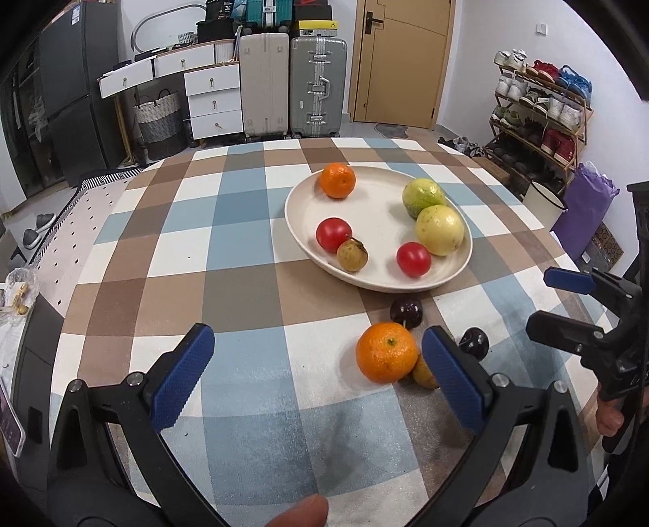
In this image, the depth of the spot at 323,88 is roughly 166.7 cm.
Measured from the camera, the farther of the spot at 228,309 and the spot at 147,148 is the spot at 147,148.
The vector from the spot at 367,325 to the spot at 228,309 has a length of 14.0 cm.
The camera depth at the spot at 123,139 is 166.0 cm.
Looking at the spot at 367,325 and the spot at 257,360, the one further back is the spot at 367,325.
From the lens, the spot at 409,414 is about 17.2 cm away.
